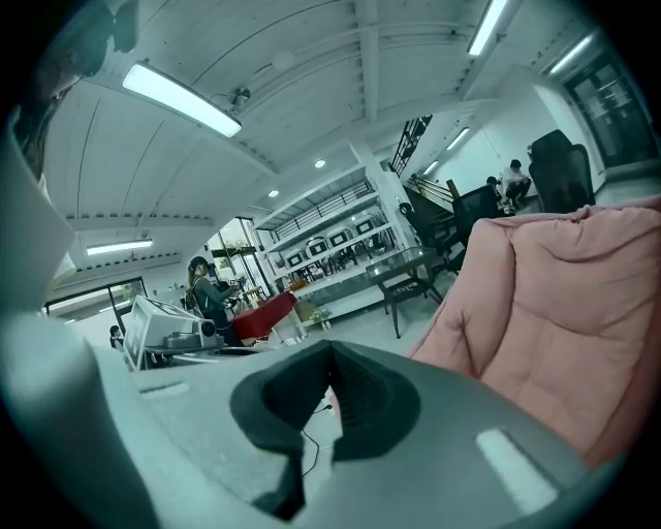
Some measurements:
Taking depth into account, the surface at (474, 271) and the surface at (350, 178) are 223.1 cm apart.
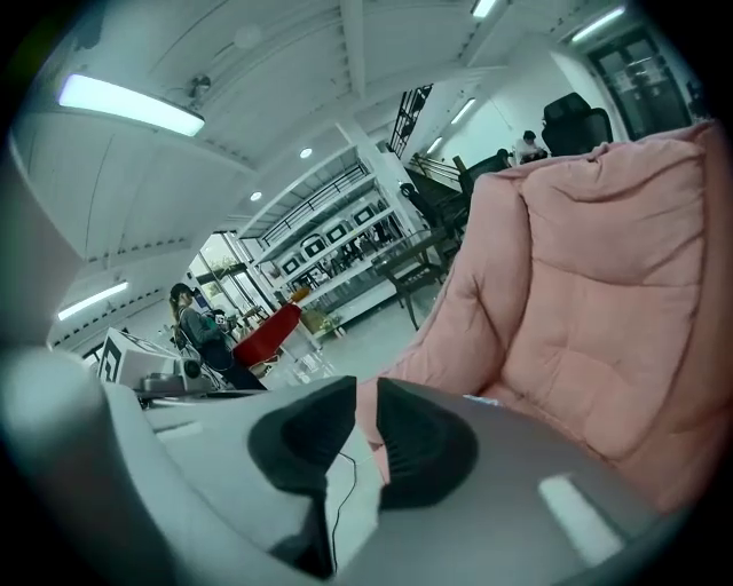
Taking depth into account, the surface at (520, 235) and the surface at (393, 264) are 100.2 cm apart.
